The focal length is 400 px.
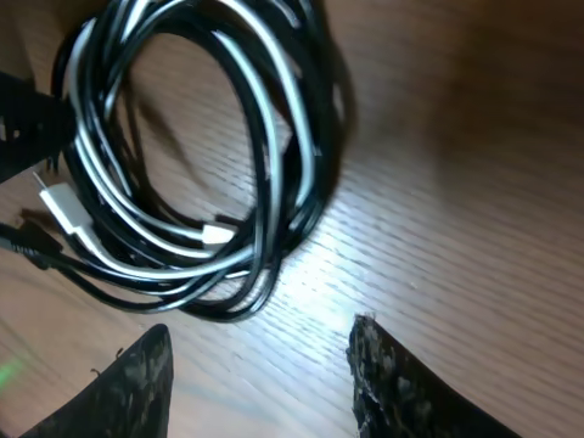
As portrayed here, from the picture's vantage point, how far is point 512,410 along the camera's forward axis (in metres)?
0.15

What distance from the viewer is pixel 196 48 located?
5.34 inches

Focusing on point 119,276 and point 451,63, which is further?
point 119,276

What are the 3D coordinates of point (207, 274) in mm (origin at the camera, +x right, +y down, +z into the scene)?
(-34, 22, 155)

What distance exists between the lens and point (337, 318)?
15.8cm

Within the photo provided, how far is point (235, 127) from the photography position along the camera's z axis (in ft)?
0.47

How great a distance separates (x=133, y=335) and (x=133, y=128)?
111 mm

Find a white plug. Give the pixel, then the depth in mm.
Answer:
(61, 208), 161 mm

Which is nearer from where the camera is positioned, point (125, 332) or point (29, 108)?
point (29, 108)

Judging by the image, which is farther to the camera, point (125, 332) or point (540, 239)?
point (125, 332)

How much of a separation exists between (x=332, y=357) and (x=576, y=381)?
0.265 feet

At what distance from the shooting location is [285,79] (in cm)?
12.2

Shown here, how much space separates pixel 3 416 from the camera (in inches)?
11.39

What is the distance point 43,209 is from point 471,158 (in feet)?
0.63

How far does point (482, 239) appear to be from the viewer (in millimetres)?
131

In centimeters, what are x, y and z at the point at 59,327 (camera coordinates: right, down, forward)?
(-13.8, 6.5, 22.1)

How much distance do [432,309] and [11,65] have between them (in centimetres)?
20.2

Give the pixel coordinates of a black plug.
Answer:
[0, 231]

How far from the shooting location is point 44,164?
17.6 centimetres
